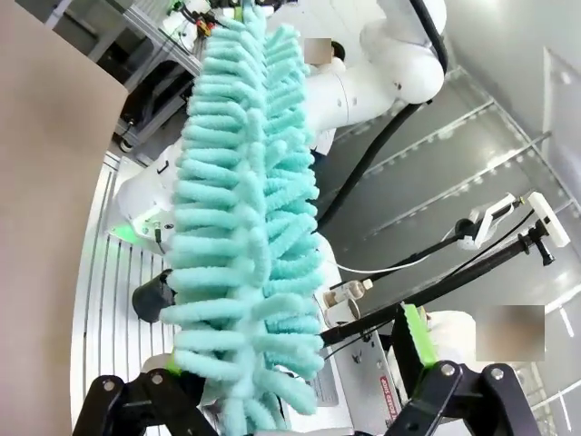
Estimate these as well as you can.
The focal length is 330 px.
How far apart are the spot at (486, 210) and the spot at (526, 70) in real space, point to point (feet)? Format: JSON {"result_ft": 5.9}
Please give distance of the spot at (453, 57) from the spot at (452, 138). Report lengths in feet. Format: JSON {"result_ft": 3.6}
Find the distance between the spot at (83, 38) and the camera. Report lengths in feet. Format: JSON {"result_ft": 4.4}
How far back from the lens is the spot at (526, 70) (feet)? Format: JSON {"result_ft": 6.0}
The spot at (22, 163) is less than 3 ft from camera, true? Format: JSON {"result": true}
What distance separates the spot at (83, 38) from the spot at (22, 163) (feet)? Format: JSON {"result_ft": 5.3}
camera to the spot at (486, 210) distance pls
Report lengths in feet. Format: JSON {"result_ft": 3.3}
